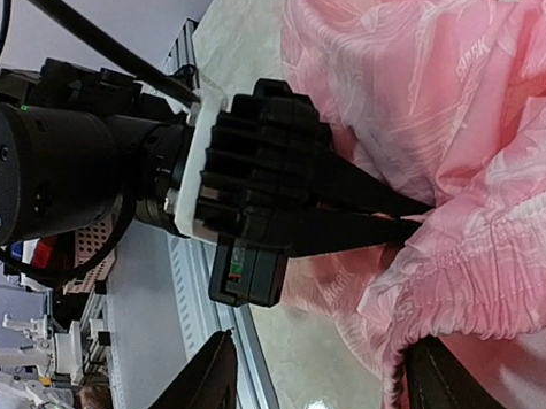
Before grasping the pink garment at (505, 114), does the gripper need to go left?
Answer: No.
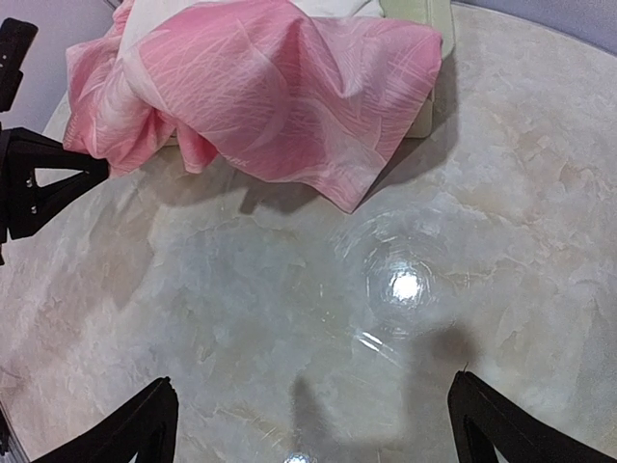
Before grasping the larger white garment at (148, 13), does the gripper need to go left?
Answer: Yes.
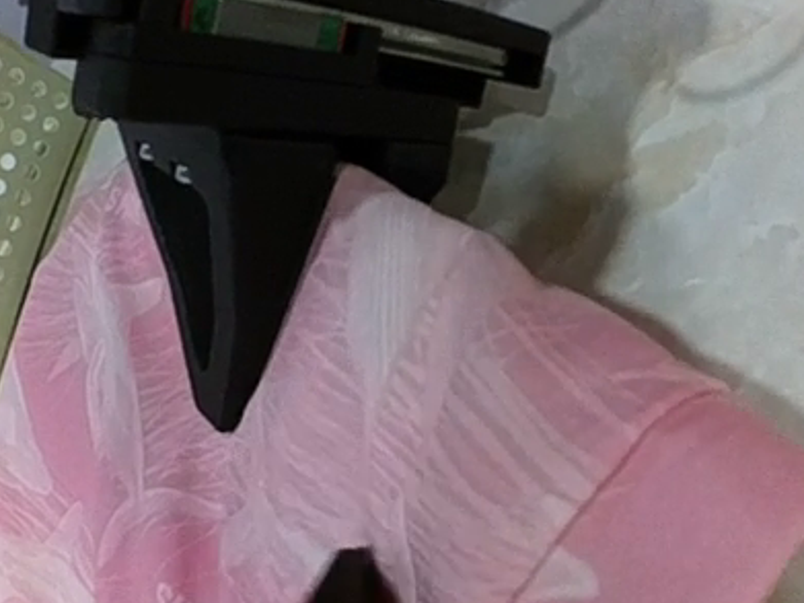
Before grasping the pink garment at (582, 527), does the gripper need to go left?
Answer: No.
